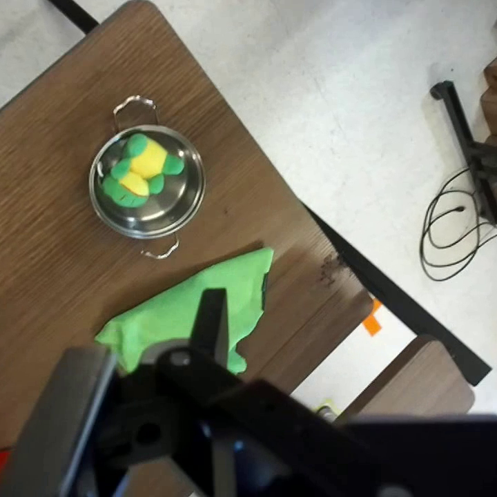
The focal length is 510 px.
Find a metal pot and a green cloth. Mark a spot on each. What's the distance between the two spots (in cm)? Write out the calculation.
Metal pot: pixel (151, 221), depth ≈ 45.7 cm
Green cloth: pixel (160, 319), depth ≈ 48.1 cm
Difference across the image ≈ 9.2 cm
Depth difference = 48.1 - 45.7 = 2.4 cm
Straight-line distance = √(difference across the image² + depth difference²) = √(9.2² + 2.4²) = 9.5 cm
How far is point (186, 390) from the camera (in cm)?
10.3
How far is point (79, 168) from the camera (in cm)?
42.3
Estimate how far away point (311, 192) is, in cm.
142.3
